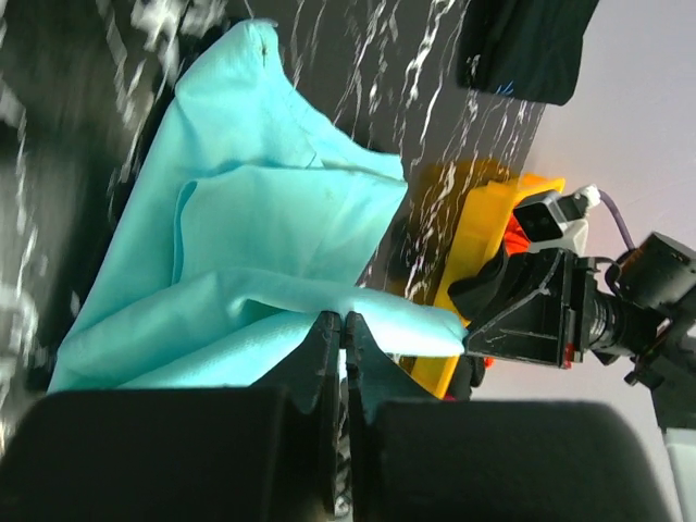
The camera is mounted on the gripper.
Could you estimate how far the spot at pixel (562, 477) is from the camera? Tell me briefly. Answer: 3.0 cm, roughly.
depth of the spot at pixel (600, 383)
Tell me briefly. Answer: It's about 71.6 cm away.
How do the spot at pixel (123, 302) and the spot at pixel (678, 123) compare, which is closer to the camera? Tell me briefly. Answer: Pretty sure it's the spot at pixel (123, 302).
